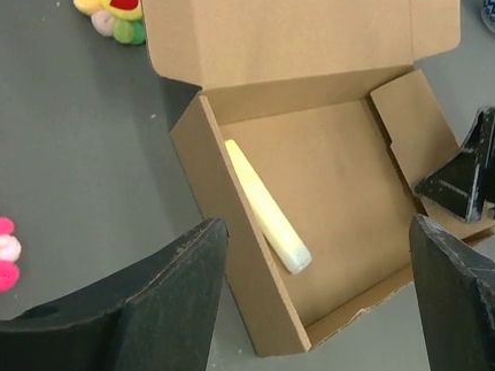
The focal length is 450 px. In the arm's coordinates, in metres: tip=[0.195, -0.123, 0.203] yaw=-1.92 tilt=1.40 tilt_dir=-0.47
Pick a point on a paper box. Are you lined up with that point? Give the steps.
Paper box: at (296, 4)
Where the gripper would land if it went straight down: (149, 312)
Error right in the picture ≈ 0.042 m
Error up in the picture ≈ 0.211 m
Picture right, in the arm's axes = (cos(yaw), sin(yaw)) = (cos(-1.92), sin(-1.92)) = (-0.342, -0.940)
Picture up, in the arm's axes = (-sin(yaw), cos(yaw)) = (0.940, -0.342)
Move = error right × picture right + error up × picture up = 0.042 × (-0.342, -0.940) + 0.211 × (0.940, -0.342) = (0.184, -0.112) m
Target = tip + move = (0.195, -0.123) + (0.184, -0.112) = (0.379, -0.235) m
Length of the move = √(0.184² + (-0.112)²) = 0.215 m
Lined up (within 0.02 m)? 0.215 ≥ 0.02, so no
